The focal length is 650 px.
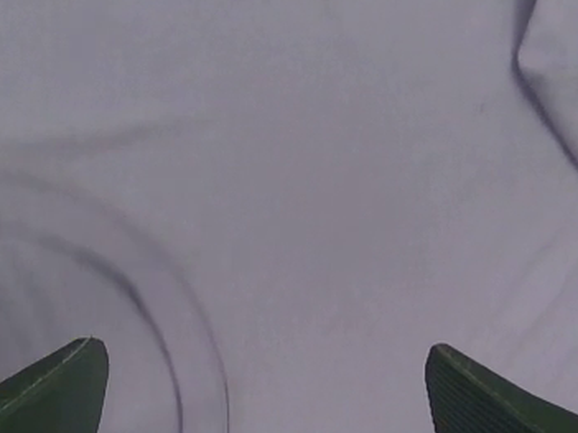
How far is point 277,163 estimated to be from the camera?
0.970 feet

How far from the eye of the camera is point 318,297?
0.294 meters

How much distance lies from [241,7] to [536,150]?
185 mm

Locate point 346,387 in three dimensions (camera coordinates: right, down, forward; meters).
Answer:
(0.027, 0.079, 0.292)

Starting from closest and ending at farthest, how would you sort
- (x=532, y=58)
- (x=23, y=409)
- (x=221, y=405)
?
(x=23, y=409), (x=221, y=405), (x=532, y=58)

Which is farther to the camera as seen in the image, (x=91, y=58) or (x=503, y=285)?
(x=503, y=285)

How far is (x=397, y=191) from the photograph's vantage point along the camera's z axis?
0.322 meters

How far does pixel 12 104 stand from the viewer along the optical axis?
0.814 feet

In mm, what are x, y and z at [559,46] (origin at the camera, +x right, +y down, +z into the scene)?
(159, -99, 393)

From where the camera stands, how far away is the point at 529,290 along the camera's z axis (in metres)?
0.352

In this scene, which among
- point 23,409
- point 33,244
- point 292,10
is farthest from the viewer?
point 292,10

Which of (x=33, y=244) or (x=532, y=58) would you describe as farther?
(x=532, y=58)

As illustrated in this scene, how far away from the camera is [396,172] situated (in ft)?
1.064

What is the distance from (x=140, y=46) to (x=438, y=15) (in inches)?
6.57

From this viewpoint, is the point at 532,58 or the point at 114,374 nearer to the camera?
the point at 114,374

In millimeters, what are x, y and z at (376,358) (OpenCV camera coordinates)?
(41, 67, 302)

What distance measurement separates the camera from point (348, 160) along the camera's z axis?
313 millimetres

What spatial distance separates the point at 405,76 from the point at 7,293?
218 millimetres

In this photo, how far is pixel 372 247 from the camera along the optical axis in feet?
1.020

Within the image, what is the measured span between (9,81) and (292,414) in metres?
0.179

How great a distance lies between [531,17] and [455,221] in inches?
5.38

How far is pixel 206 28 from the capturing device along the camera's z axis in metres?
0.292

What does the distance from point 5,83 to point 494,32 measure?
0.261m
